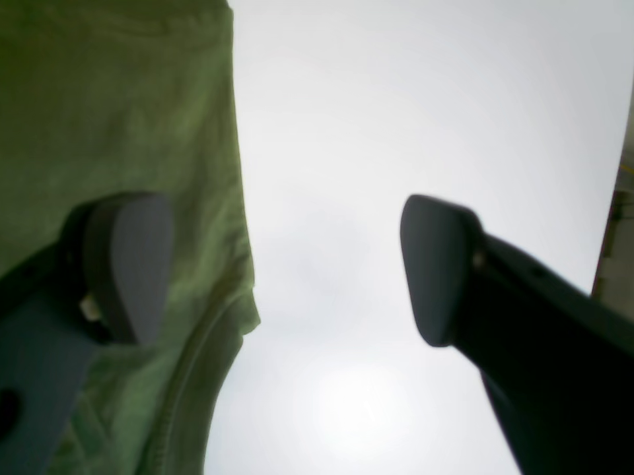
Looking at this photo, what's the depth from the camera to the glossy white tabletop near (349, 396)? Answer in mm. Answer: 260 mm
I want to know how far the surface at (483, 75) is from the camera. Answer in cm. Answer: 28 cm
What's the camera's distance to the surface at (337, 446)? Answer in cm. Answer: 26 cm
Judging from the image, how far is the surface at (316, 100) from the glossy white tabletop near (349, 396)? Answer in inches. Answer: 8 in
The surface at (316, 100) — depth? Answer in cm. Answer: 23 cm
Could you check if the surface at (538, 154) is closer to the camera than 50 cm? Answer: yes
